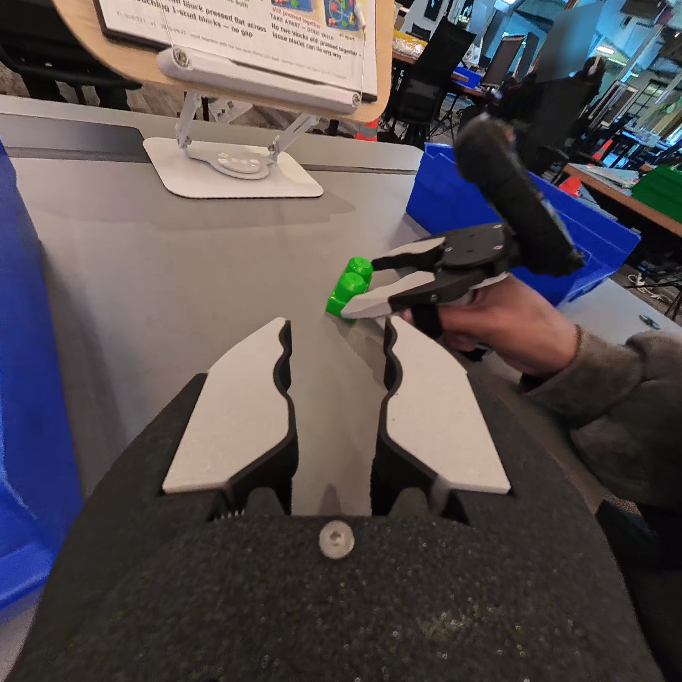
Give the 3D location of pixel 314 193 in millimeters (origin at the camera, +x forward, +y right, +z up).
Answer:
(443, -42, 228)

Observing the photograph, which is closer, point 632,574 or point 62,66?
point 632,574

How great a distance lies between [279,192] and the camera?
416 millimetres

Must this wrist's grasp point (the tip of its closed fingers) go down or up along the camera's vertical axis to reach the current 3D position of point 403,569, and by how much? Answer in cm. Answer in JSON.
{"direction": "down", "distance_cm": 4.6}

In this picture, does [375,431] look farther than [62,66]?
No

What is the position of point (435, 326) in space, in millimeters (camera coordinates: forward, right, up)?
(253, 83, 13)

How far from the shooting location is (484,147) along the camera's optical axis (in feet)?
0.578

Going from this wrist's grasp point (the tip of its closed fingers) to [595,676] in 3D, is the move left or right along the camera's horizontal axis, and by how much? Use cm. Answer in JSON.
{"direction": "right", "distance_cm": 3.3}

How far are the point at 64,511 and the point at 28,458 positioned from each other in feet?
0.124

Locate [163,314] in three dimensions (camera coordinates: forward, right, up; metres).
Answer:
(0.237, -0.147, 0.022)

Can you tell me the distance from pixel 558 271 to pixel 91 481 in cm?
33.2

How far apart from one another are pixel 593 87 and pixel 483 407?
2894mm

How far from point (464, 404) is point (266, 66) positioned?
380mm

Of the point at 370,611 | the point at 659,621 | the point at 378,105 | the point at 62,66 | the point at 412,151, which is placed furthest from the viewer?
the point at 62,66

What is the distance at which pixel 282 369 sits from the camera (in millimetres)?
99

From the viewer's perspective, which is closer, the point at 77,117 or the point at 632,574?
the point at 632,574

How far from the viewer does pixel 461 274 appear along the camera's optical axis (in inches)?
8.63

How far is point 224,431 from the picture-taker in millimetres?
73

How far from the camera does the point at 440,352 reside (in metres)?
0.102

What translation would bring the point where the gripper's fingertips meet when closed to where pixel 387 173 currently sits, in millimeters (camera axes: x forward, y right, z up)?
(467, 101, 348)

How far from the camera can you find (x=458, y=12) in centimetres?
457.8

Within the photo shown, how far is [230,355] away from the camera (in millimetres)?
100

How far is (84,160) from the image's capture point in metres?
0.343

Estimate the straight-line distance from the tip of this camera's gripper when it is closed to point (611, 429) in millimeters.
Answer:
256

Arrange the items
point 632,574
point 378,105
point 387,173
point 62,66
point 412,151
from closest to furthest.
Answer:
point 632,574 → point 378,105 → point 387,173 → point 412,151 → point 62,66

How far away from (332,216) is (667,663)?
1.758 ft

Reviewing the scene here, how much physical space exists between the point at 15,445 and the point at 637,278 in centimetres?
390.2
